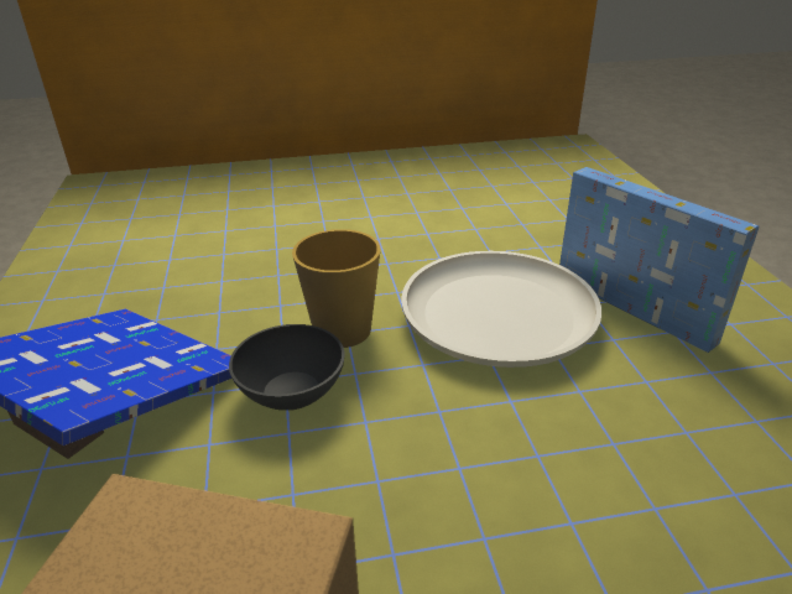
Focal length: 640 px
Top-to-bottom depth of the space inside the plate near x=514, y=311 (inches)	0.7
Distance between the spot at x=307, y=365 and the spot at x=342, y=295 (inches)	2.6
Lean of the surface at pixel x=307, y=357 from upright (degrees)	40
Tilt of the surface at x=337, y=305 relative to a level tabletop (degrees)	82
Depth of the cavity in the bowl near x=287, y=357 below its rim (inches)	1.3
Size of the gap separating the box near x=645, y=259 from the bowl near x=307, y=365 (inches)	10.3
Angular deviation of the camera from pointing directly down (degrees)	57
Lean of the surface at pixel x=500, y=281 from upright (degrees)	89
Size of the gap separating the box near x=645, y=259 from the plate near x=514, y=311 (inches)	0.3
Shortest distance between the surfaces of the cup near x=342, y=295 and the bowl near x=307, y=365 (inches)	0.6
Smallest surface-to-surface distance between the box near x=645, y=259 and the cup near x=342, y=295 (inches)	7.8
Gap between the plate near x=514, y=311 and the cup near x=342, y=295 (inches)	1.1
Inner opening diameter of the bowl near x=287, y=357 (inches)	3.4
